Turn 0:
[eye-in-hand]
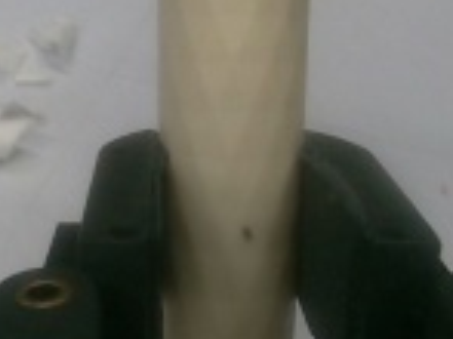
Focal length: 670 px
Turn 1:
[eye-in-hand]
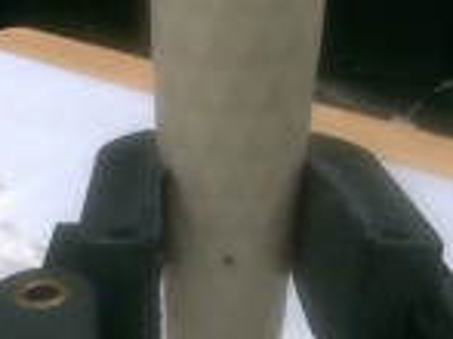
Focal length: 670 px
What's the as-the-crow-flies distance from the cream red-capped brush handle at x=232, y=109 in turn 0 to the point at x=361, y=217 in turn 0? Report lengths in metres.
roughly 0.024m
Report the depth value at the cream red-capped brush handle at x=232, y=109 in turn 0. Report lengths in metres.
Its depth is about 0.092m.
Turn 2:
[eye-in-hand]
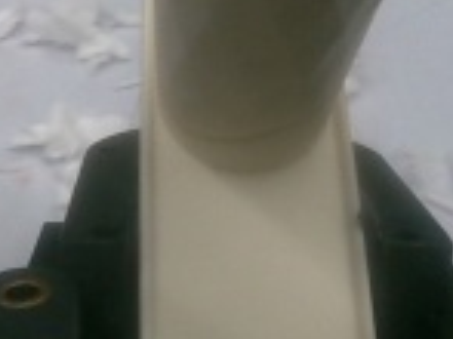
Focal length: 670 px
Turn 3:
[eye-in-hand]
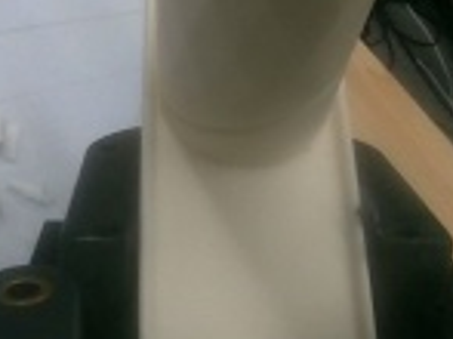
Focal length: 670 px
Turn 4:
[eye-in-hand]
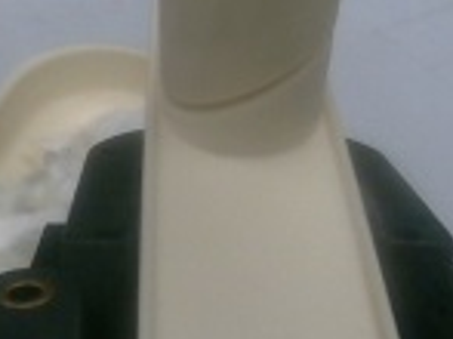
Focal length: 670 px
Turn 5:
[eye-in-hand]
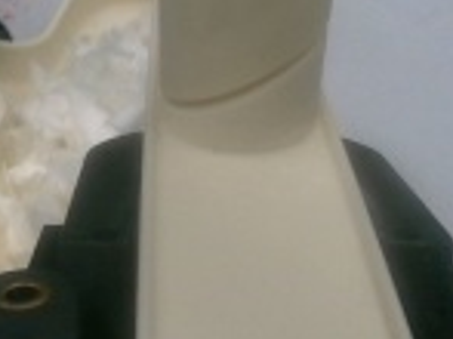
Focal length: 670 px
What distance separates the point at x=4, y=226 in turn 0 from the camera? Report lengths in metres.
0.226m.
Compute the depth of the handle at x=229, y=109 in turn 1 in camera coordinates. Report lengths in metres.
Roughly 0.083m from the viewpoint.
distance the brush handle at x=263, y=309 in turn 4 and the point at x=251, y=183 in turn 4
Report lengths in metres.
I get 0.020m.
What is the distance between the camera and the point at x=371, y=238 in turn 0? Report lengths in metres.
Roughly 0.077m.
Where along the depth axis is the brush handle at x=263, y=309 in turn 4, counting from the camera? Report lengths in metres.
Somewhere near 0.075m.
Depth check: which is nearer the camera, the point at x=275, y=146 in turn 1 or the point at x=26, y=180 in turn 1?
The point at x=275, y=146 in turn 1 is closer to the camera.
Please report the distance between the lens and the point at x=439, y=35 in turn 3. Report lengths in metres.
Close to 1.758m.
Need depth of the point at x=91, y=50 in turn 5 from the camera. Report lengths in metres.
It's 0.265m away.
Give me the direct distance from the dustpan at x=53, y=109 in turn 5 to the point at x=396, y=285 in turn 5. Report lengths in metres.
Around 0.176m.
